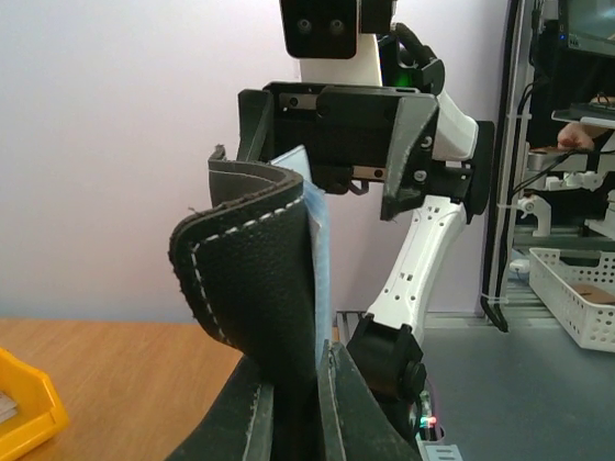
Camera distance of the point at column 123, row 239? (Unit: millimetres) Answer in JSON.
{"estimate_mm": 798}
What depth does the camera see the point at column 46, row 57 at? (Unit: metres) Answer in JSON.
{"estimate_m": 0.706}
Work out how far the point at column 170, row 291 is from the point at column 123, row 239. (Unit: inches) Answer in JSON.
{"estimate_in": 5.2}
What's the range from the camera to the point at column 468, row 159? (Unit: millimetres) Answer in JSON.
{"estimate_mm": 558}
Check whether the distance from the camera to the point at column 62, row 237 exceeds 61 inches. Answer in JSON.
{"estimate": false}
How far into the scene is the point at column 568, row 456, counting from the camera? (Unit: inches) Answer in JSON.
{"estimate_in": 20.5}
